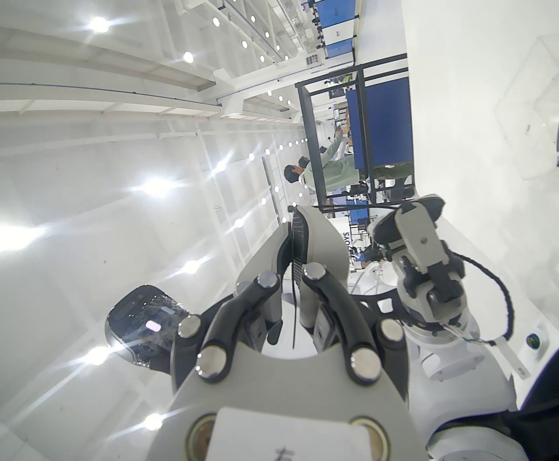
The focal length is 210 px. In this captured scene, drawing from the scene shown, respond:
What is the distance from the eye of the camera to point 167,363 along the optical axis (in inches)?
19.07

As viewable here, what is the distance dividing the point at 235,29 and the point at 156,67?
2774 mm

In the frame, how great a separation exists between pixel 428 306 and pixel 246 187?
18.651ft

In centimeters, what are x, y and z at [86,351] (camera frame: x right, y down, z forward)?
(-260.4, 169.7, 247.2)

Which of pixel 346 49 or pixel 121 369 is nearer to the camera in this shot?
pixel 121 369

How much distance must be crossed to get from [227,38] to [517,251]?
6.461 meters

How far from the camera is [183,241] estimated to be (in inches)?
152.18

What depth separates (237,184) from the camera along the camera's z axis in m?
5.359

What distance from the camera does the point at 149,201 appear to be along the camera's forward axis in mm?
3391

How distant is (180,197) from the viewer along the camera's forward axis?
3895 mm

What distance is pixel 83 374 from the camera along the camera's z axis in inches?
93.96

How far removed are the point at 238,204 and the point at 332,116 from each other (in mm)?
3382

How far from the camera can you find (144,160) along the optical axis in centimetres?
337.2

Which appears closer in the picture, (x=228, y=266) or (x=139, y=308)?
(x=139, y=308)

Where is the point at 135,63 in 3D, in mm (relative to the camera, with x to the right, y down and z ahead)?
(-2277, -2415, 2934)

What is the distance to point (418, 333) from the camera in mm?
238

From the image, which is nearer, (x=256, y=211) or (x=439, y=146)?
(x=439, y=146)
